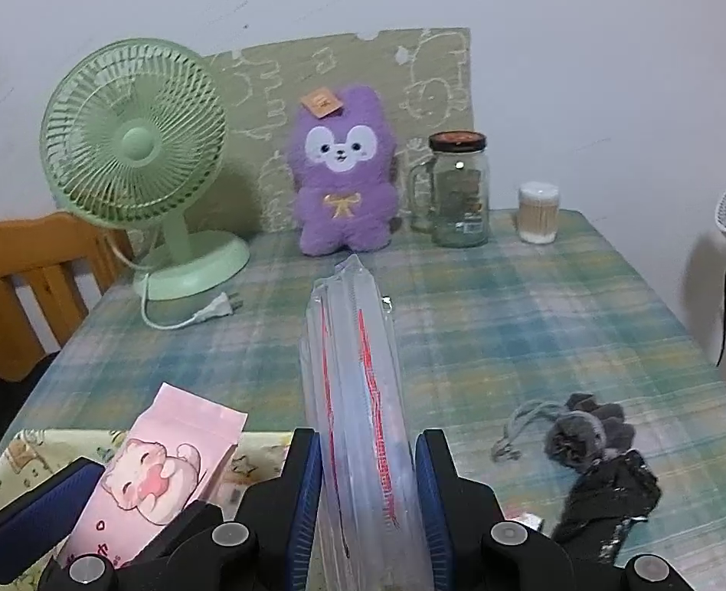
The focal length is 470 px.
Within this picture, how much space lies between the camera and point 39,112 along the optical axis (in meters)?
0.588

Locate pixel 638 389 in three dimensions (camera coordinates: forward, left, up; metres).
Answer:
(0.346, -0.234, -0.077)

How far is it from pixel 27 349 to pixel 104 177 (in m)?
0.597

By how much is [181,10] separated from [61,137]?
0.274 metres

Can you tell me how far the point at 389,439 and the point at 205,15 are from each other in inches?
25.59

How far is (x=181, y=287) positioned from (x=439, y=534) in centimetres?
55.4

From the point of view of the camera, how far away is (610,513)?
0.223 metres

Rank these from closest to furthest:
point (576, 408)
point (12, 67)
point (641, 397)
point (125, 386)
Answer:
1. point (576, 408)
2. point (641, 397)
3. point (125, 386)
4. point (12, 67)

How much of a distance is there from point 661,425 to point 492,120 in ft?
1.576

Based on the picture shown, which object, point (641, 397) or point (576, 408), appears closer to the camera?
point (576, 408)

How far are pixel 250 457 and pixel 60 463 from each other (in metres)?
0.139

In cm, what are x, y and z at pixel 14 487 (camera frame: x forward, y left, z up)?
(21.5, 21.7, -11.4)

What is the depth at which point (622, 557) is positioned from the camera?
226 millimetres

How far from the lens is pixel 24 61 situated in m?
0.542

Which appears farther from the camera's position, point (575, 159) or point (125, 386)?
point (575, 159)

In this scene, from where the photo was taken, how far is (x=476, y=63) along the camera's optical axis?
0.591 metres

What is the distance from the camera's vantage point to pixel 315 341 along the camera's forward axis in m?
0.135

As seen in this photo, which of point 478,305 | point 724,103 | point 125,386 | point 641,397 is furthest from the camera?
point 724,103

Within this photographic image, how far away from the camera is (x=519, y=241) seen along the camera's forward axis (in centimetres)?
60.7

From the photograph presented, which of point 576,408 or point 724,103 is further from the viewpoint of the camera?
point 724,103

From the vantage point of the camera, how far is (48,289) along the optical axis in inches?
28.43

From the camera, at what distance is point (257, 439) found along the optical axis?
226mm

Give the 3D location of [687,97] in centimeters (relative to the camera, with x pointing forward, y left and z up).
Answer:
(58.8, -52.5, 33.3)
